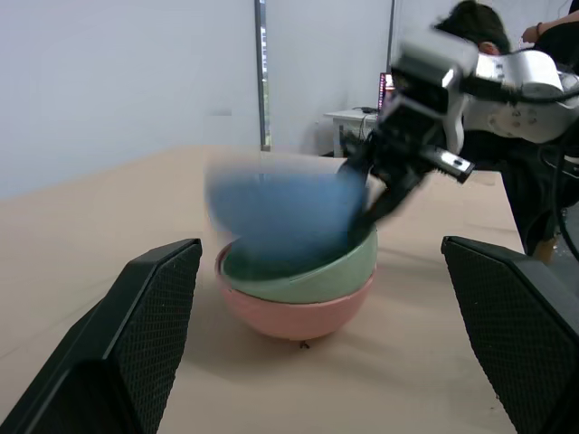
* **camera range to the point at (160, 265):** 3.0 inches
* **sensor-to-point at (301, 300) distance:** 9.1 inches
* **range to the point at (99, 355):** 2.1 inches
* **depth to the point at (149, 255):** 3.3 inches
* **3D dist the point at (160, 265) to the point at (149, 255):** 0.4 inches
* **the point at (332, 356) vs the point at (160, 375) nearer camera:** the point at (160, 375)
* **the point at (484, 290) z distance from camera:** 3.2 inches
